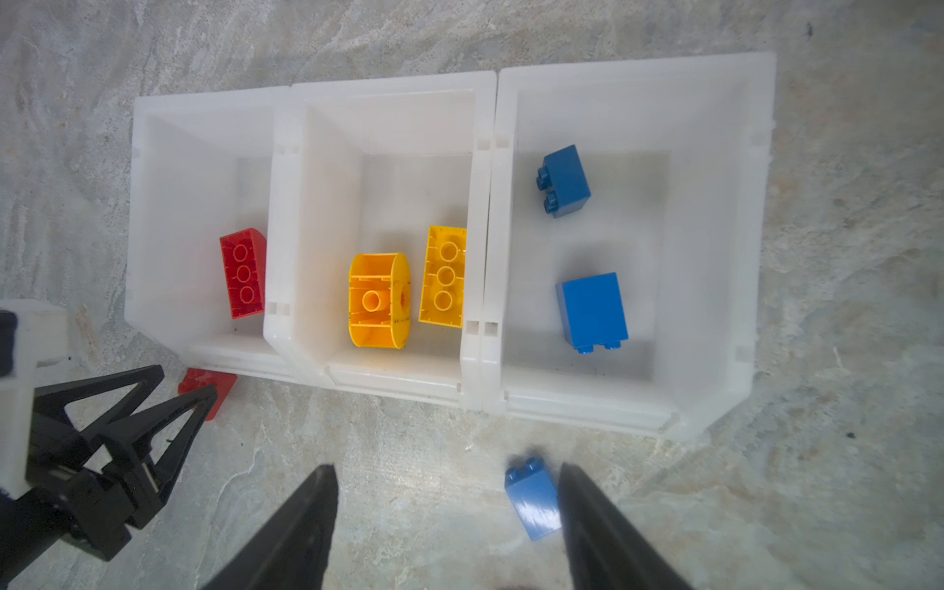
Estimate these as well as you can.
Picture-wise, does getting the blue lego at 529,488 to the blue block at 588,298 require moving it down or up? up
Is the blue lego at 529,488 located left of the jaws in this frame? nope
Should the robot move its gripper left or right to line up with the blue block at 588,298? right
